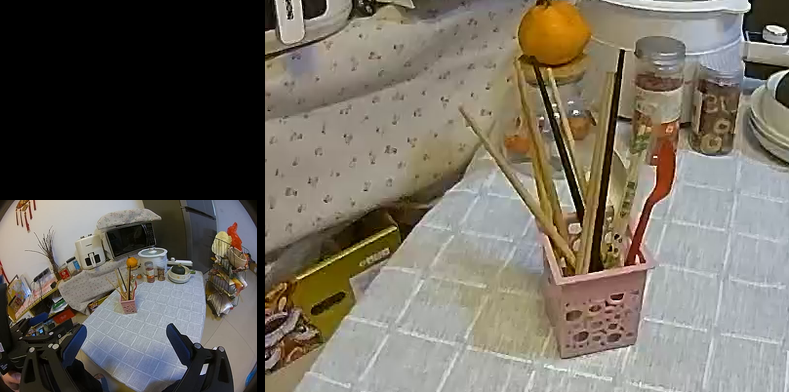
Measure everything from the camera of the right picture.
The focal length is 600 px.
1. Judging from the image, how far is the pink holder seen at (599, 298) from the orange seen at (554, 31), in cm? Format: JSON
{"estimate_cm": 31.3}
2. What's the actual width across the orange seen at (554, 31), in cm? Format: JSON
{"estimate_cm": 8.1}
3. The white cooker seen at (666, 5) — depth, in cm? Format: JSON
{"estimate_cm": 65.6}
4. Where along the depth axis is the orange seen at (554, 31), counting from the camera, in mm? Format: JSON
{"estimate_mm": 613}
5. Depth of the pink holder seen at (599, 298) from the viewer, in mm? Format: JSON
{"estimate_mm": 464}
